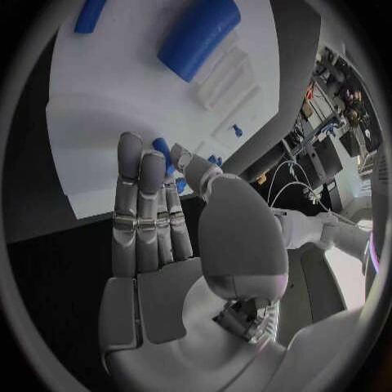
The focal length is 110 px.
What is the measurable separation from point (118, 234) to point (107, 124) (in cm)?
8.5

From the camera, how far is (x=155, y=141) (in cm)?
12.3

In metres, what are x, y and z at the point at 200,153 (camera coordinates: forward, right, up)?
(0.221, 0.016, 0.071)

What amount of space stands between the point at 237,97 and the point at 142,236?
0.191 metres

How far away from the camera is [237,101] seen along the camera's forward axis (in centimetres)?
14.2

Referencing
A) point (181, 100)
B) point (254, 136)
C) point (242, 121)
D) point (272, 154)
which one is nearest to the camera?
point (181, 100)

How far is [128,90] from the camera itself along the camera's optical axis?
0.069 m

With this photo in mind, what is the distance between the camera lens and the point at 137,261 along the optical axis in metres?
0.079

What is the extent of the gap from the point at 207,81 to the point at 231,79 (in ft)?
0.121

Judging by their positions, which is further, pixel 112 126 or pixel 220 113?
pixel 220 113

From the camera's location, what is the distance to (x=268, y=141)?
413 millimetres

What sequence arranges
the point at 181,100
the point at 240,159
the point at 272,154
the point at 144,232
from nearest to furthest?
the point at 144,232 < the point at 181,100 < the point at 240,159 < the point at 272,154

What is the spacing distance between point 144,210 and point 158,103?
8.8 cm

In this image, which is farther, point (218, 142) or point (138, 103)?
point (218, 142)

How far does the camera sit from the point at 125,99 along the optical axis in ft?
0.240

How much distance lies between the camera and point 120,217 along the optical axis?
0.071m

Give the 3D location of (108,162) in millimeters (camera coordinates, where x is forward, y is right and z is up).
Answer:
(115, -108, 34)

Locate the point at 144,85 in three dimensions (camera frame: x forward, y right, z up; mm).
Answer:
(74, -43, 79)

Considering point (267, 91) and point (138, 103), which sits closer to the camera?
point (138, 103)

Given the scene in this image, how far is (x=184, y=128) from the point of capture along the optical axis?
14.6 centimetres

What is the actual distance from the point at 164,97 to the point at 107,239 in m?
0.330

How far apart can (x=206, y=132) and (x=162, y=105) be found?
0.310 ft

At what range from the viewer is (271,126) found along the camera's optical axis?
0.955 ft
